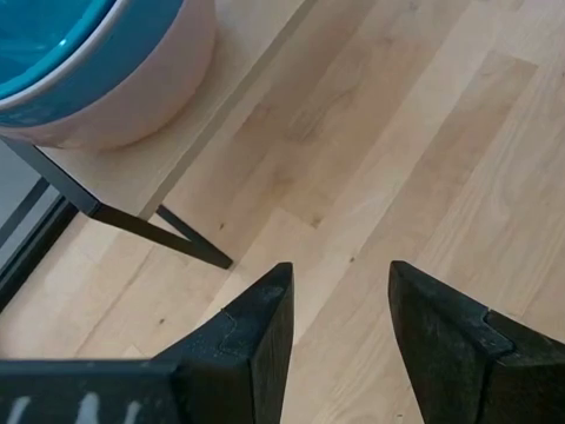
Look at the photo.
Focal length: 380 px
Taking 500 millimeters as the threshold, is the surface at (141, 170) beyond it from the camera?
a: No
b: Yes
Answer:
a: No
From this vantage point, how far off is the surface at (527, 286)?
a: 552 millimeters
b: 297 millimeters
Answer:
b: 297 millimeters
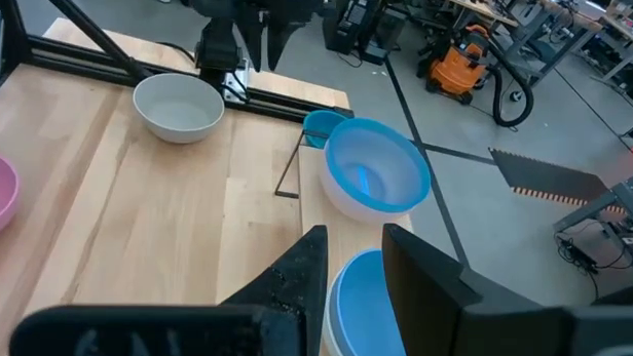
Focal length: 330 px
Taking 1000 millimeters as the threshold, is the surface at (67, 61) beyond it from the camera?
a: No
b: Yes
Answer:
a: No
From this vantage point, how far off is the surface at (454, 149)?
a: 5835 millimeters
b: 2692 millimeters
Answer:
b: 2692 millimeters
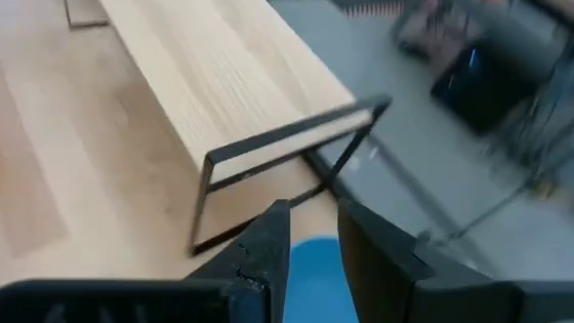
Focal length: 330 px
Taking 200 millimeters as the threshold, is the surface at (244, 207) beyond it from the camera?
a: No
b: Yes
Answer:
b: Yes
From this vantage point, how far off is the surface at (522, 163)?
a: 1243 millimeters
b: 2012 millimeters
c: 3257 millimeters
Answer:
b: 2012 millimeters
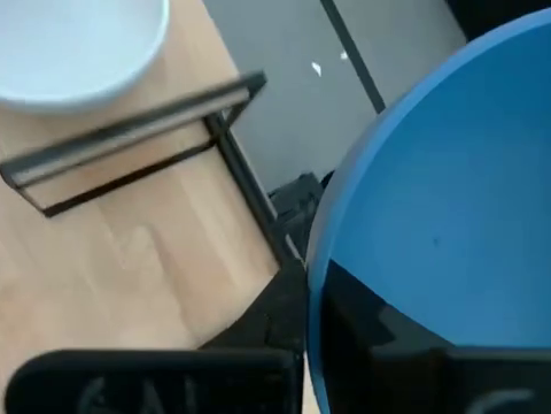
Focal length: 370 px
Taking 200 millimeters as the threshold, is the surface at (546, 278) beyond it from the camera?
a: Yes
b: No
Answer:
b: No
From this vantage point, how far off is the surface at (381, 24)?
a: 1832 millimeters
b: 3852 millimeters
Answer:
a: 1832 millimeters
